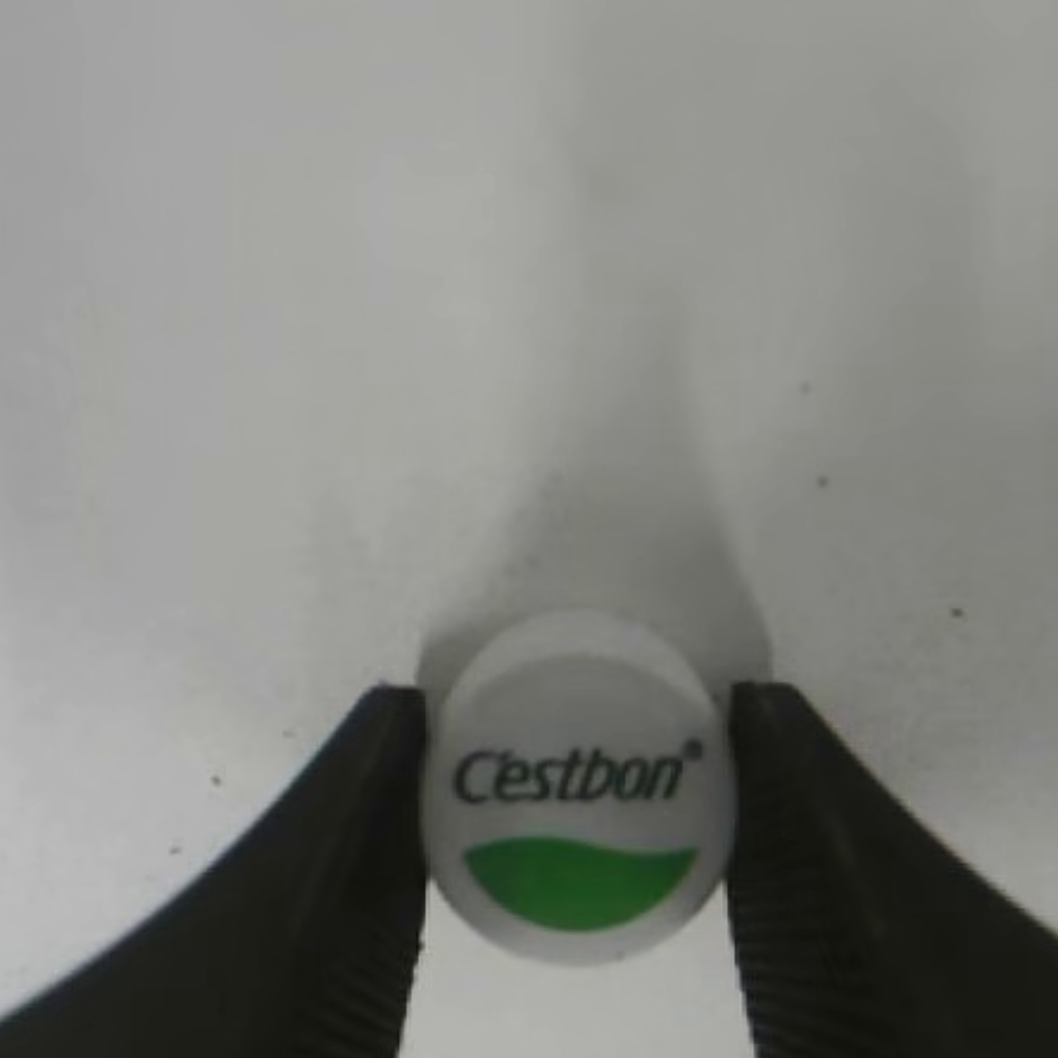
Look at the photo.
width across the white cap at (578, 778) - 1.1 inches.
